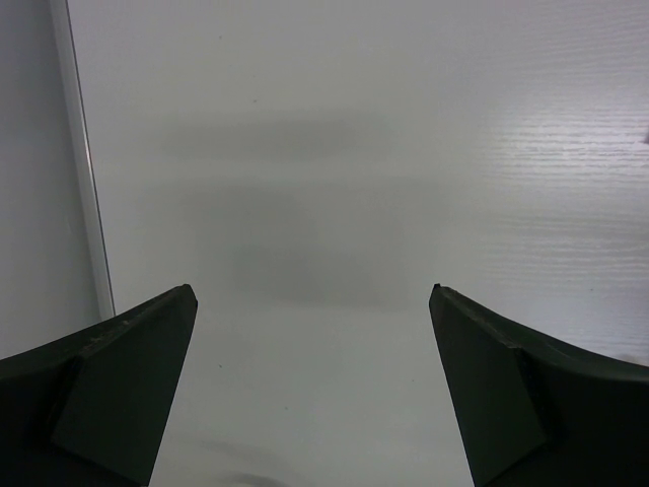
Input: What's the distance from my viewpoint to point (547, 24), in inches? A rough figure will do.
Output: It's about 9 inches away.
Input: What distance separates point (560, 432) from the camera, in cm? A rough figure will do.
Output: It's 7 centimeters away.
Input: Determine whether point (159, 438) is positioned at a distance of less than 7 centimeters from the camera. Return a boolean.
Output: False
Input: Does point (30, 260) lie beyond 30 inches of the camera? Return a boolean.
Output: False
